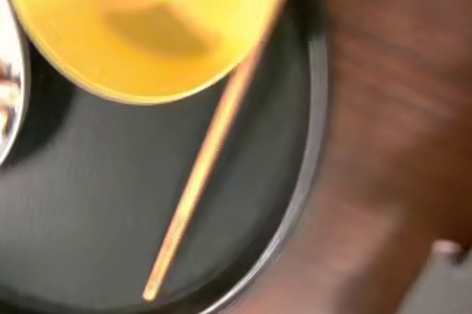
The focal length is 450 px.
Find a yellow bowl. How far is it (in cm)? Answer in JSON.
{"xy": [137, 2], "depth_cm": 22.7}
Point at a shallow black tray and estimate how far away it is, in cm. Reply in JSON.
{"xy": [28, 251], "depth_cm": 31.2}
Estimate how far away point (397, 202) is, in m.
0.247
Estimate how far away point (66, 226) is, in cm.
29.7
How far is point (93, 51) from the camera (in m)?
0.211
